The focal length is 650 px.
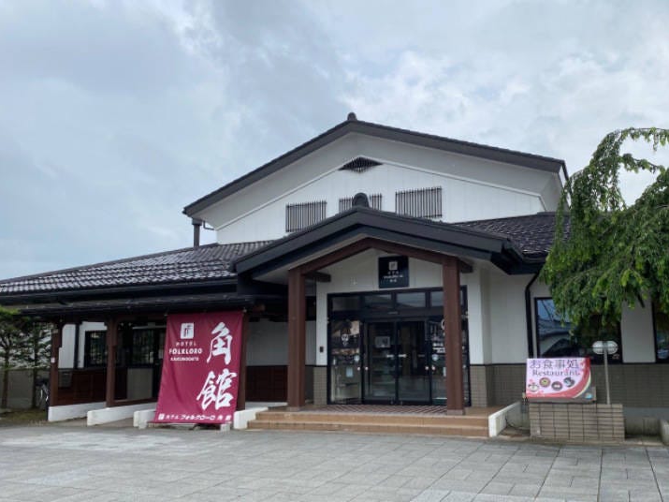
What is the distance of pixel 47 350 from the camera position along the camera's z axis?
1670 centimetres

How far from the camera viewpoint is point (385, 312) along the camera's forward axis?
14556 millimetres

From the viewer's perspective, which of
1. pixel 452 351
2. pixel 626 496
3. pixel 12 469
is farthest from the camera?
pixel 452 351

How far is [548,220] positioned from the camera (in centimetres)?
1507

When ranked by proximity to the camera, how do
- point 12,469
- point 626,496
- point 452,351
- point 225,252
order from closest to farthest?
1. point 626,496
2. point 12,469
3. point 452,351
4. point 225,252

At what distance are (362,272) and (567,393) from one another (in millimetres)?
5481

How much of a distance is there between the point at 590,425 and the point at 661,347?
311 cm

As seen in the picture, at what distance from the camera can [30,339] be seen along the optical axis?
16416 millimetres

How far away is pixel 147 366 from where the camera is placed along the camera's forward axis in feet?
60.0

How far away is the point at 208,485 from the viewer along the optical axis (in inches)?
302

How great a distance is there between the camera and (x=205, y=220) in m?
19.6

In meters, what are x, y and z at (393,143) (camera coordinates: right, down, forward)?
(1.56, -2.83, 17.17)

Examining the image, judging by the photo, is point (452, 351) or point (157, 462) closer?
point (157, 462)

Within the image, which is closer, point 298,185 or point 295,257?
point 295,257

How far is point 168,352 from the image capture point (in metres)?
14.5

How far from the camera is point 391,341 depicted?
14.4 meters

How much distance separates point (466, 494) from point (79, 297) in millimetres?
12450

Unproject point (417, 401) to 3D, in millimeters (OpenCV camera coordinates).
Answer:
(1801, 3248, 14040)

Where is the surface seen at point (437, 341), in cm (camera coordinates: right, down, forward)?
(222, 195, 1399)

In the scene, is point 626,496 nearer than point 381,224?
Yes

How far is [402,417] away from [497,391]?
2.74 metres

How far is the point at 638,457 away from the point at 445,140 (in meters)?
9.30

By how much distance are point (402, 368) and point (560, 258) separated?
4.93 m
